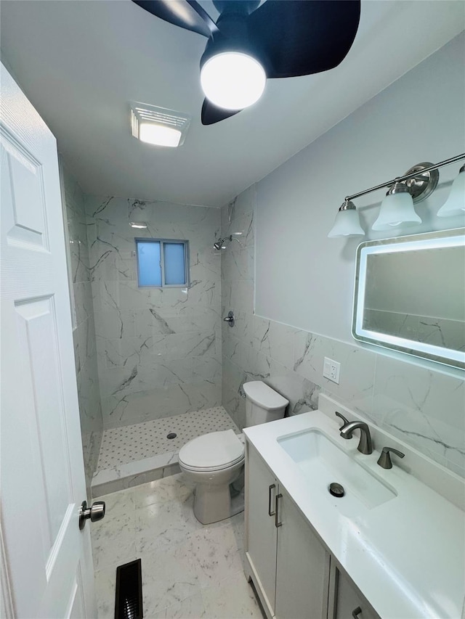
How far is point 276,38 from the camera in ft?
2.12

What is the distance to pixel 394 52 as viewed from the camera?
0.85 meters

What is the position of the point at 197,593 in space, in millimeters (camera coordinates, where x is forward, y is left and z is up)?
(1259, 183, -1507)

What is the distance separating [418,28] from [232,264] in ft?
6.19

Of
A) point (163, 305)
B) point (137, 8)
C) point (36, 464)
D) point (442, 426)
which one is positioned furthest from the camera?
point (163, 305)

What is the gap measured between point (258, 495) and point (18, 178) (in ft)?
4.77

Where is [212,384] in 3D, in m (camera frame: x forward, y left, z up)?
(2.95, 0.25, -0.94)

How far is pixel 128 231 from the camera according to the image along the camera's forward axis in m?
2.40

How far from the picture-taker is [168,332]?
8.80 ft

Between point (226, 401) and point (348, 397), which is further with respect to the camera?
point (226, 401)

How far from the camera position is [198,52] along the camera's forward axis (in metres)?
0.85

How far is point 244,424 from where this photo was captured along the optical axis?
2.40 meters

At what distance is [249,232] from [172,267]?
104 cm

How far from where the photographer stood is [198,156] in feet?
5.13

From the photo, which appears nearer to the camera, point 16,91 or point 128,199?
point 16,91

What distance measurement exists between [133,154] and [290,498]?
201 centimetres

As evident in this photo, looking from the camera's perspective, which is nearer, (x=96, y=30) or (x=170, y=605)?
(x=96, y=30)

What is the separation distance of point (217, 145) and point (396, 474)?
6.11 feet

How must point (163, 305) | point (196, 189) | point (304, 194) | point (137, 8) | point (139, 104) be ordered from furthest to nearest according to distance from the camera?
1. point (163, 305)
2. point (196, 189)
3. point (304, 194)
4. point (139, 104)
5. point (137, 8)

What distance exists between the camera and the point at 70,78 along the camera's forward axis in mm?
951

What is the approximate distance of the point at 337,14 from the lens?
60 centimetres

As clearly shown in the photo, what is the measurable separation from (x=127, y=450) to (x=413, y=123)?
2954mm

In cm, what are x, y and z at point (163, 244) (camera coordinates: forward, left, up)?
(264, 76, 72)
